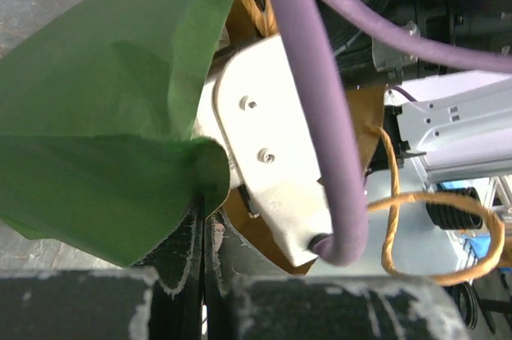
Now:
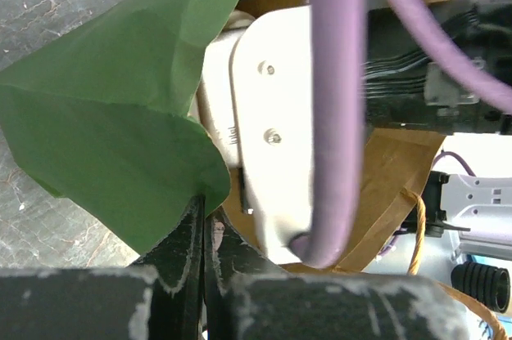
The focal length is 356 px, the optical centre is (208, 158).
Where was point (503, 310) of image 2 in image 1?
[479, 227]
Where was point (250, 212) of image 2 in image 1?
moved
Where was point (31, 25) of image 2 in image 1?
out of view
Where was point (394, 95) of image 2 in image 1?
moved
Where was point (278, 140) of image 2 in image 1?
moved
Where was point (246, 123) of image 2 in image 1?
moved
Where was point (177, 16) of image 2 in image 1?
moved
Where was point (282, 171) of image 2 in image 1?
moved
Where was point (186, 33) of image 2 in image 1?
moved
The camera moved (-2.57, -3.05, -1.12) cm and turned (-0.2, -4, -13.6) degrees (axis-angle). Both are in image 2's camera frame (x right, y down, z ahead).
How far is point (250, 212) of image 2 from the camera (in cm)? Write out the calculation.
In image 1: it moved, so can't triangulate
Depth ~ 11.9 cm
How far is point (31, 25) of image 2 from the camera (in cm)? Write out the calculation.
In image 1: out of view, so can't triangulate
Depth ~ 31.6 cm
